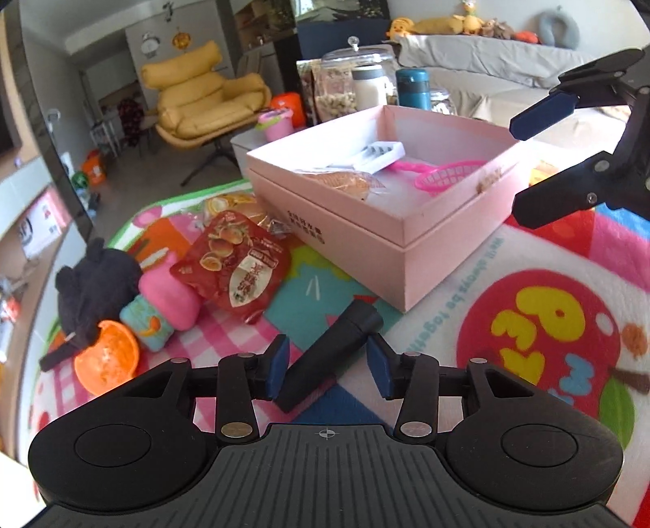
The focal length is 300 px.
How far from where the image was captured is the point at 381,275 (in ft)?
0.599

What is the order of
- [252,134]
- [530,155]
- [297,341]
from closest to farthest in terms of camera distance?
[297,341] → [530,155] → [252,134]

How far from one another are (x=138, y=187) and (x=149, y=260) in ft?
8.492

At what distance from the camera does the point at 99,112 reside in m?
3.903

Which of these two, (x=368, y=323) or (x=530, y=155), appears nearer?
(x=368, y=323)

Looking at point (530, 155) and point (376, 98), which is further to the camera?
point (376, 98)

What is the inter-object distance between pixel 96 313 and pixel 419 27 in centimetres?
265.0

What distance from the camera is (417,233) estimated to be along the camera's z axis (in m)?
0.154

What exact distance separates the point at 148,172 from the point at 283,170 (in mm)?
3035

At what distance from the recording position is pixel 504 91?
1140 mm

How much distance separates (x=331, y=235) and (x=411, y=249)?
0.224ft

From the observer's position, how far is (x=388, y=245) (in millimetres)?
160

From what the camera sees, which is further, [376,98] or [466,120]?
[376,98]

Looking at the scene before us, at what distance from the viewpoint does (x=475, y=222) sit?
192 mm

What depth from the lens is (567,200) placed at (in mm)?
97

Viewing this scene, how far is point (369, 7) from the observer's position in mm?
1900

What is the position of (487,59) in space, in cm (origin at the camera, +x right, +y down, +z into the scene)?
(105.4, -135.2, 143.0)

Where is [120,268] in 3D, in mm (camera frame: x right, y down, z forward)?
(-159, 1, 199)

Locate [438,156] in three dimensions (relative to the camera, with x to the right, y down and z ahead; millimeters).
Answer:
(132, -129, 324)

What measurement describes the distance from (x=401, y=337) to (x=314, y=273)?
0.280 ft

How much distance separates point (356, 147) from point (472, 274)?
0.220 metres

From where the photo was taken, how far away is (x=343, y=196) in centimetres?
17.4

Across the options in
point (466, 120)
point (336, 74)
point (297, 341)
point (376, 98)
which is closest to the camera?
point (297, 341)
